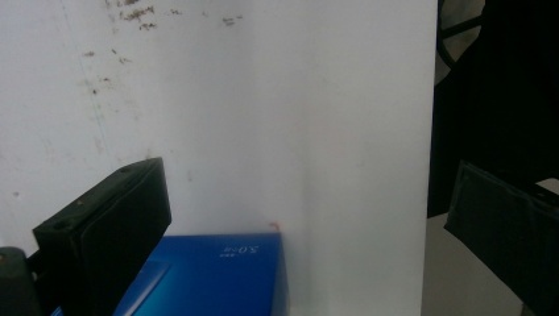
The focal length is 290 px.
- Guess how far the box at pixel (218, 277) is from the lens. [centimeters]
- 22.6 centimeters
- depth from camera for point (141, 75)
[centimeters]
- 24.5 centimeters
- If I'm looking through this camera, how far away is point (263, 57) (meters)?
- 0.234 meters
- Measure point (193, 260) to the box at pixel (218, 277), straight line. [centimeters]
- 3.6 centimeters
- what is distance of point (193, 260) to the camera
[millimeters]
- 250 millimeters
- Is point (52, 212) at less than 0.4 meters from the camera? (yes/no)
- yes
